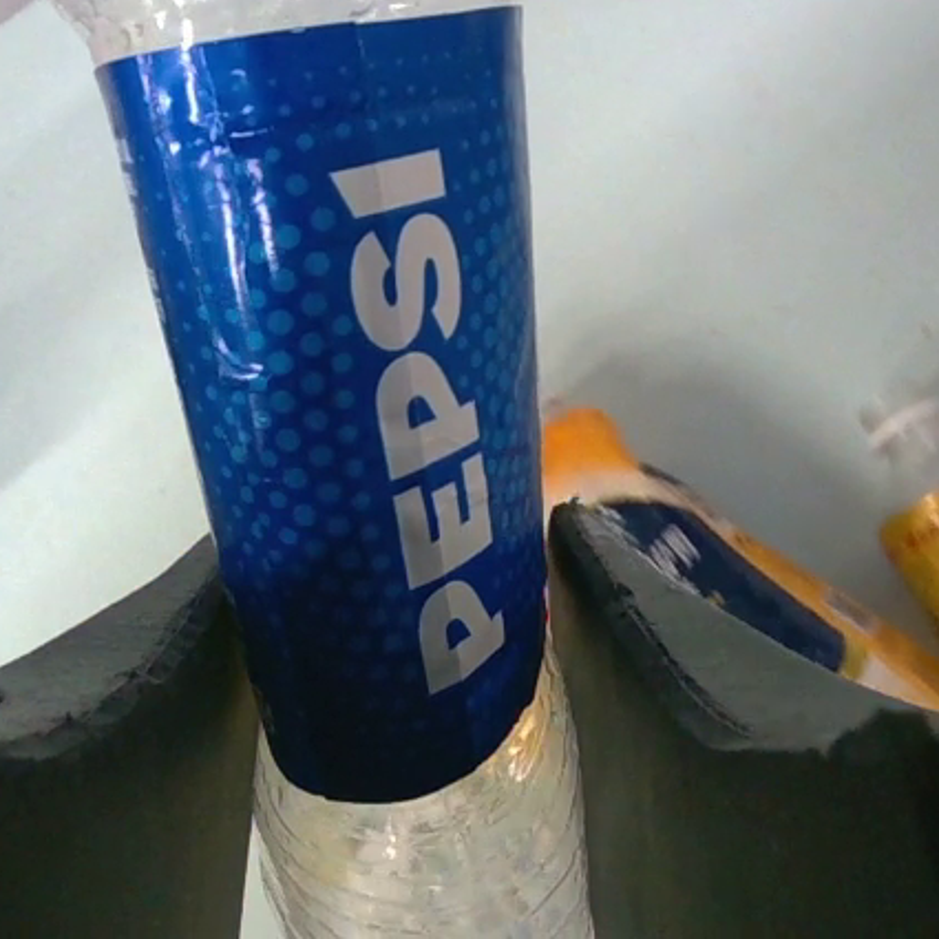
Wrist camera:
From the image, the width of the blue Pepsi label located at (321, 142) is estimated at 35 mm.
Judging by eye, the blue Pepsi label located at (321, 142) is 78 mm from the camera.
The orange-yellow bottle located at (703, 553) appears at a camera distance of 331 mm.
